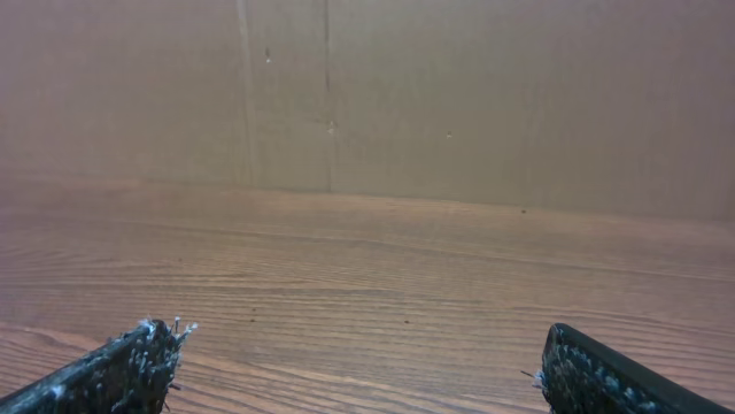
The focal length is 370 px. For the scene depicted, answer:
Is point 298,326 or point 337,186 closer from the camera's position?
point 298,326

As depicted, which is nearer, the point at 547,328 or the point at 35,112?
the point at 547,328

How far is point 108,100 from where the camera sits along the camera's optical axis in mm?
675

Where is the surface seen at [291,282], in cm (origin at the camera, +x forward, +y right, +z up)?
(42.6, -8.4, -8.8)

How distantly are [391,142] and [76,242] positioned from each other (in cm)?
47.5

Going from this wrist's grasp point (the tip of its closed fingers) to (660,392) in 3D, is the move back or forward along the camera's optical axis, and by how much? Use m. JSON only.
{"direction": "back", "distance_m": 0.033}

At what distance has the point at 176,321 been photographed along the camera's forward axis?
1.208ft

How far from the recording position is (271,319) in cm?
37.1

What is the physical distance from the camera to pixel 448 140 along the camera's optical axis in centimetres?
58.9

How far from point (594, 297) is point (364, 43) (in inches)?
17.77

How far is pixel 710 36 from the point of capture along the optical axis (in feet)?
1.570

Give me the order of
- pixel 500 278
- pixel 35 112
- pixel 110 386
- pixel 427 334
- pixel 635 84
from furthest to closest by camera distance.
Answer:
pixel 35 112 > pixel 635 84 > pixel 500 278 > pixel 427 334 > pixel 110 386

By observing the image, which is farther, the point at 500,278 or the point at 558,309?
the point at 500,278

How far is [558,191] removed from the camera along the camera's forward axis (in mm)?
586

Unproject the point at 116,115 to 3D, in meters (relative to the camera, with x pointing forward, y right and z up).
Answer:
(0.683, -0.458, 0.165)

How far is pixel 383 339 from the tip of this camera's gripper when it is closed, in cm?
26.6

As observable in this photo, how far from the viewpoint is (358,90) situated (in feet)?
1.924

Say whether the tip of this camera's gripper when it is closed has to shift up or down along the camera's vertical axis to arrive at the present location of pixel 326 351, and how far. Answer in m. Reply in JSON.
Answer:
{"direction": "down", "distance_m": 0.096}

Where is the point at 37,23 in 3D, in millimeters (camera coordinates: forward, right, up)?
(644, -569, 315)

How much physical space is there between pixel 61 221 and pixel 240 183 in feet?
0.895

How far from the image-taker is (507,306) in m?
0.386

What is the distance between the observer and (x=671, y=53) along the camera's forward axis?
0.493 meters

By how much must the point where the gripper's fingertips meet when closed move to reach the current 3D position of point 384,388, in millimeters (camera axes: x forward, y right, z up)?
(204, 16, -112)

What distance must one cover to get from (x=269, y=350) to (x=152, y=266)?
8.62 inches

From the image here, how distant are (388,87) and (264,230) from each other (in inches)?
11.24

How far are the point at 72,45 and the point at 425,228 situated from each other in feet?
2.246

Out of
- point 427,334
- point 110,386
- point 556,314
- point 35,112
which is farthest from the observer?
point 35,112
